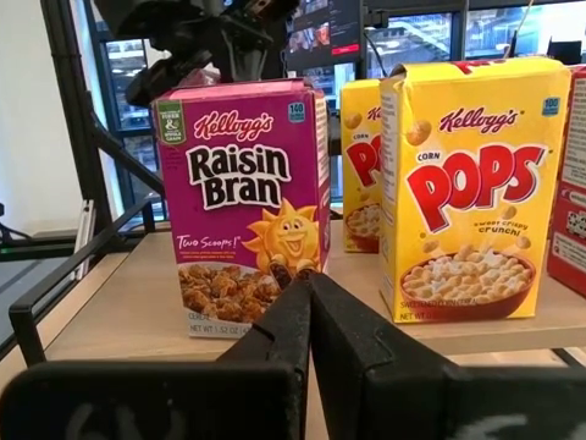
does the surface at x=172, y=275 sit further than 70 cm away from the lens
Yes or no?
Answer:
No.
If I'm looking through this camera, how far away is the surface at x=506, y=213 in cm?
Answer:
19.4
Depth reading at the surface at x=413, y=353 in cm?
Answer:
6.4
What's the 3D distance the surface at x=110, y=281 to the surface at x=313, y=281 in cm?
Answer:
23.5
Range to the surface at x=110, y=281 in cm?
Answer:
28.6
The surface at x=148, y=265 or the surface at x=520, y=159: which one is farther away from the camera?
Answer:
surface at x=148, y=265
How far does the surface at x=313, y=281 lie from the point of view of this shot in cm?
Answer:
9.9
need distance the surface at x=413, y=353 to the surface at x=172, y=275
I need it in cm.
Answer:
25.3
